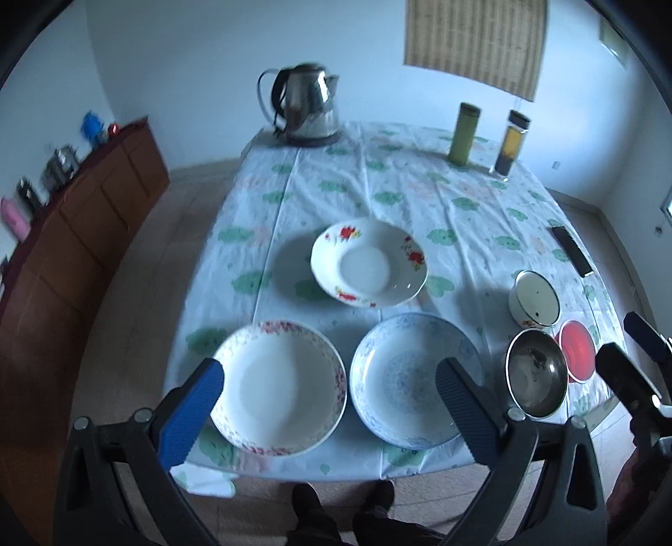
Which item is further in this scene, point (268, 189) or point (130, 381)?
point (130, 381)

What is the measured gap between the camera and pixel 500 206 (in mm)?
504

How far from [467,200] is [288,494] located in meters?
1.207

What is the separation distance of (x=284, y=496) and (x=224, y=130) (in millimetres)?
2476

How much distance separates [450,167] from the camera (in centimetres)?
59.1

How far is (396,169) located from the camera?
573mm

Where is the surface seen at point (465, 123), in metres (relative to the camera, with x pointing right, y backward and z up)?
(0.358, -0.502, 0.430)

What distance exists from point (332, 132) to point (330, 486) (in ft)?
4.211

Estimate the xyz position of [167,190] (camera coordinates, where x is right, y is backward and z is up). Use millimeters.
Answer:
(-1535, -1969, 925)

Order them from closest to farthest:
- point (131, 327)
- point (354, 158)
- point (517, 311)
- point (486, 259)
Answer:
point (517, 311) < point (486, 259) < point (354, 158) < point (131, 327)

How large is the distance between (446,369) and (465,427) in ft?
0.093

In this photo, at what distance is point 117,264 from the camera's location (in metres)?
1.474

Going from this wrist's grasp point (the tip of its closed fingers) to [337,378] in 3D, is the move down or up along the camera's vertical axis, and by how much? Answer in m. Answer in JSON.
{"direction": "down", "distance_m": 0.074}

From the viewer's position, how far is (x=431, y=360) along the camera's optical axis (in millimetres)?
313

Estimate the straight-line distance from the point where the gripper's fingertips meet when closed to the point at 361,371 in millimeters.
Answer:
186

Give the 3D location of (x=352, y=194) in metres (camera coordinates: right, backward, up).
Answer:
(0.049, -0.512, 0.195)

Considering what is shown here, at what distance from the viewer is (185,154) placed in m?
1.892

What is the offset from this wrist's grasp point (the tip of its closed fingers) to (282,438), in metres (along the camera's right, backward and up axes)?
(-0.054, -0.133, -0.144)

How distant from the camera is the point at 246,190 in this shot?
0.537m

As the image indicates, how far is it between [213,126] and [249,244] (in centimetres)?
196.5

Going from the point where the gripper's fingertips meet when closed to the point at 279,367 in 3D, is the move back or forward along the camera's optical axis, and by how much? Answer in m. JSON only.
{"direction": "forward", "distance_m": 0.188}

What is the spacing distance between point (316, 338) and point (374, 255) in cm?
17.8

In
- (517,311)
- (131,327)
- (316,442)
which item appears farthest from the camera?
(131,327)

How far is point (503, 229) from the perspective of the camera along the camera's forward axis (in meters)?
0.462

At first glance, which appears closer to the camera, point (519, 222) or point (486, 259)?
point (486, 259)

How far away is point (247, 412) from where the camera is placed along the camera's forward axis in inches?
11.16

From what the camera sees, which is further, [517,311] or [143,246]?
[143,246]
